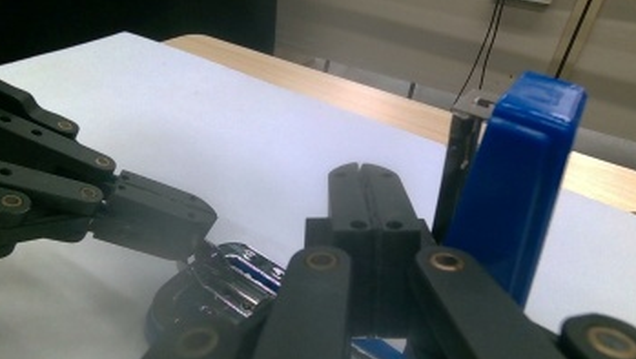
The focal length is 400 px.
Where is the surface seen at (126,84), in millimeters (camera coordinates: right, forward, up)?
(-173, 359, 86)

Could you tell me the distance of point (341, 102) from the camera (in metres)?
0.397

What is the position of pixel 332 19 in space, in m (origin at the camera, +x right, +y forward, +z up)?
(0.053, 1.424, 0.583)

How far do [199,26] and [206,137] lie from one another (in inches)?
30.73

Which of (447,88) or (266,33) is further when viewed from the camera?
(447,88)

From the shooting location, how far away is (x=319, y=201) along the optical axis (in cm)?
24.5

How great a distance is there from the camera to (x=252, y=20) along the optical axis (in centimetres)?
112.7

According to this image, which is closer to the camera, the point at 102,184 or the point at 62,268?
the point at 102,184

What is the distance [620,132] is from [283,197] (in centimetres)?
134.4

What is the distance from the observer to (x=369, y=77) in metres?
1.473

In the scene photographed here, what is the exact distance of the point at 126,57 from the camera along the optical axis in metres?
0.409

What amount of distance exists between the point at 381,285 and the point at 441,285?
0.018 m

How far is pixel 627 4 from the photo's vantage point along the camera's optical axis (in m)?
1.029

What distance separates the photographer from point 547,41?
115.3 cm

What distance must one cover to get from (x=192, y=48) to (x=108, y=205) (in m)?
0.406

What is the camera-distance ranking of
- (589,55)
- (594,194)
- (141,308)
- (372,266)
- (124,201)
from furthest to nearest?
(589,55), (594,194), (141,308), (124,201), (372,266)

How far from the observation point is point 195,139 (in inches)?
11.52
